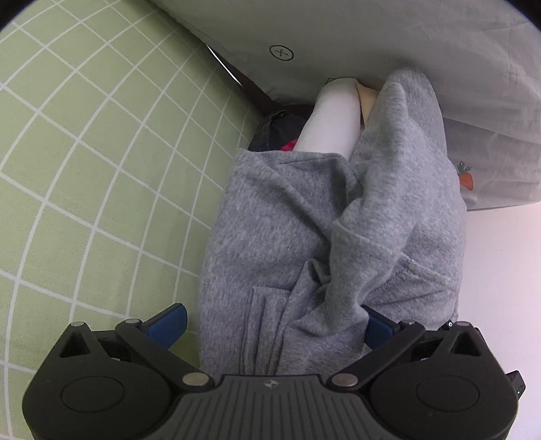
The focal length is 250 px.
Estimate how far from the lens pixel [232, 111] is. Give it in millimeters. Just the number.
262

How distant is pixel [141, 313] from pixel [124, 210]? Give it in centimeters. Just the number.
6.5

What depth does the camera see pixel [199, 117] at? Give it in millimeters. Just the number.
211

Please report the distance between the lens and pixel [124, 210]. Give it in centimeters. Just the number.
13.8

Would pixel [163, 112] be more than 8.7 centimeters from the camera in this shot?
yes

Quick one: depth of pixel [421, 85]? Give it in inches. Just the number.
6.4

